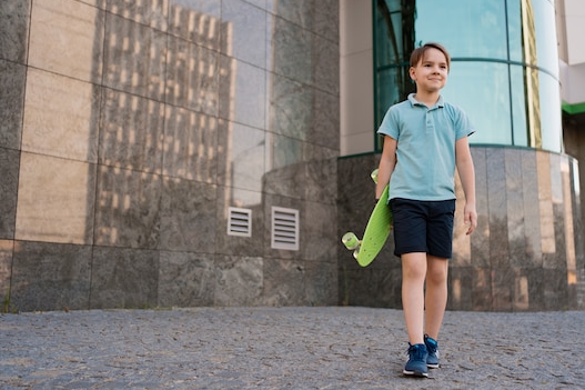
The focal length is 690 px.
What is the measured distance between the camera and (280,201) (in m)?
10.1

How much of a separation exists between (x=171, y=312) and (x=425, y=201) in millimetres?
4623

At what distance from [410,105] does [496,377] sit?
62.3 inches

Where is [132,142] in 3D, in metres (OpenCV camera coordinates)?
(-1.89, -0.62, 8.21)

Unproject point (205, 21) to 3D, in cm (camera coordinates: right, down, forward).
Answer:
(-117, -234, 929)

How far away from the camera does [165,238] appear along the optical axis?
845cm

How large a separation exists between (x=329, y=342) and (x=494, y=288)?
530 cm

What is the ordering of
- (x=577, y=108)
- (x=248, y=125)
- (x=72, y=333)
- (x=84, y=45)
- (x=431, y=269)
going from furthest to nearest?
(x=577, y=108) > (x=248, y=125) > (x=84, y=45) > (x=72, y=333) > (x=431, y=269)

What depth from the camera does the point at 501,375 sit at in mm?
3568

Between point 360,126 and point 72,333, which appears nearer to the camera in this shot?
point 72,333

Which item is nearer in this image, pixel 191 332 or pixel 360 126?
pixel 191 332

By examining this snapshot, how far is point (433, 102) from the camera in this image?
13.1 ft

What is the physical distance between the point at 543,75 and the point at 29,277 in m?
8.19

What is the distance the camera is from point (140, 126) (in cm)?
832

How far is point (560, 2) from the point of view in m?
19.2

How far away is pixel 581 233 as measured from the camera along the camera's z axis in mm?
10655

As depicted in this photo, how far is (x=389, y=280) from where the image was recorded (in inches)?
397

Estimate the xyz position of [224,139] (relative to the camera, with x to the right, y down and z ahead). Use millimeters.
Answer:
(-915, -752, 9338)

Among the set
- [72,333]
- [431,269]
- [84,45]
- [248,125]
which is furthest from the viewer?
[248,125]

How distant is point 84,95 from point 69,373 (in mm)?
4906

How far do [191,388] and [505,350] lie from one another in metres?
2.41

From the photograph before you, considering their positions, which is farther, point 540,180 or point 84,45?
point 540,180

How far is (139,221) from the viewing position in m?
8.19
